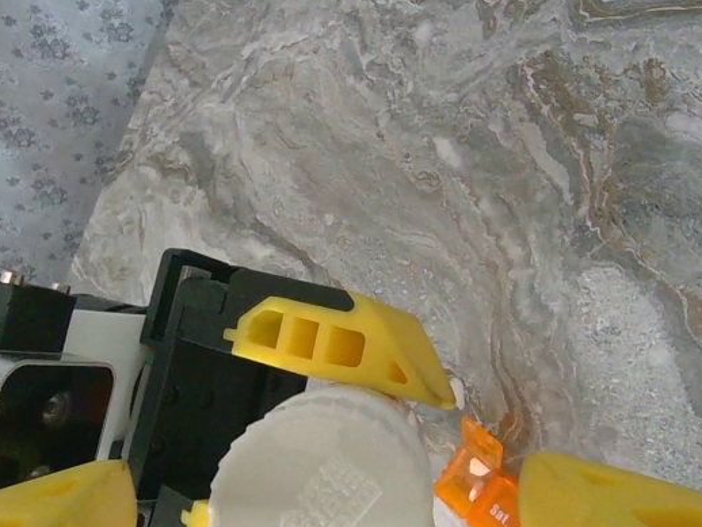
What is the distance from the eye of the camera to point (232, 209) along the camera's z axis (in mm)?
527

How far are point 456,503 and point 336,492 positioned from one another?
0.922 feet

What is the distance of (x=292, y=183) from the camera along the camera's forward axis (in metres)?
0.49

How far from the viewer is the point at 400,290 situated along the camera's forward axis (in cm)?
41.1

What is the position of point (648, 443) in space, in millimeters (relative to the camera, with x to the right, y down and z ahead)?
(169, 103, 306)

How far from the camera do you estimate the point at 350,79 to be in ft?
1.57

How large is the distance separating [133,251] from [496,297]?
426 mm

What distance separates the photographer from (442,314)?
1.275 ft

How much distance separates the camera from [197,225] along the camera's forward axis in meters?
0.55

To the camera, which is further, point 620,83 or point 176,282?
point 620,83

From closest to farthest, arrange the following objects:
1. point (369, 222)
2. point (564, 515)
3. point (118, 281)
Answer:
point (564, 515)
point (369, 222)
point (118, 281)

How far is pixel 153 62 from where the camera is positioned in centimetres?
65.7

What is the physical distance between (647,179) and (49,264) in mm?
714

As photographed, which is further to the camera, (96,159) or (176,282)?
(96,159)

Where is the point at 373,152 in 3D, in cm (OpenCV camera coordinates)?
(1.8, -9.3, 45.0)

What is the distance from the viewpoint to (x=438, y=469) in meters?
0.37

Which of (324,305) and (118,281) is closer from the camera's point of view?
(324,305)

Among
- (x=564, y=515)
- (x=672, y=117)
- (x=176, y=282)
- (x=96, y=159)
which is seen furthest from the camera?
(x=96, y=159)

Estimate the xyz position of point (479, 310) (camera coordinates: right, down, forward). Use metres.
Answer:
(0.089, 0.033, 0.374)

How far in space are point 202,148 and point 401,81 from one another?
0.787 feet

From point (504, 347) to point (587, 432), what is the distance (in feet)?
0.23

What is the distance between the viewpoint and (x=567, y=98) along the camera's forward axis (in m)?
0.37

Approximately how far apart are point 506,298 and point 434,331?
56 millimetres
